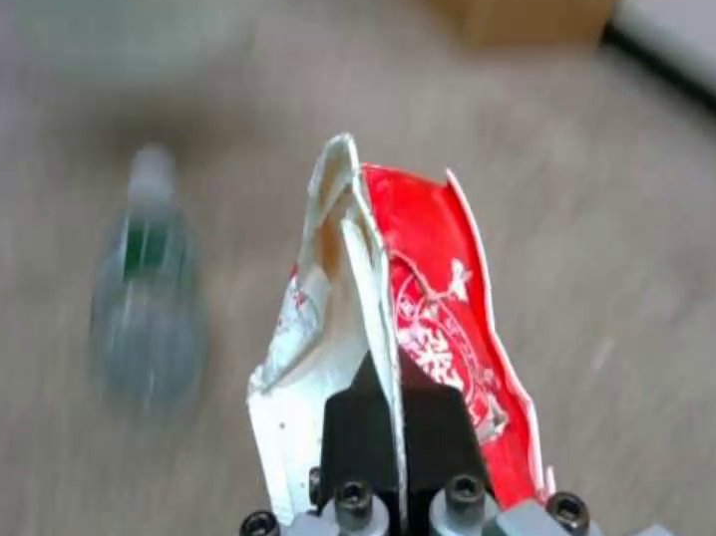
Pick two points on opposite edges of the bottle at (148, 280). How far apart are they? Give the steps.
Real size: about 5.2 cm
Edges: (98, 280), (198, 280)
Apparent size = 198 - 98 = 100 px
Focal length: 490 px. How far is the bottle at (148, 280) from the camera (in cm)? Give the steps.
Distance from the camera = focal length * real size / apparent size = 490 * 5.2 / 100 = 25.5 cm
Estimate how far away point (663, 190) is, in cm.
55.3
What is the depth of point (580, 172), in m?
0.541
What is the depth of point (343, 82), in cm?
55.5
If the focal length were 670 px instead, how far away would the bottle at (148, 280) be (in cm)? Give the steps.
Distance from the camera = focal length * real size / apparent size = 670 * 5.2 / 100 = 34.8 cm
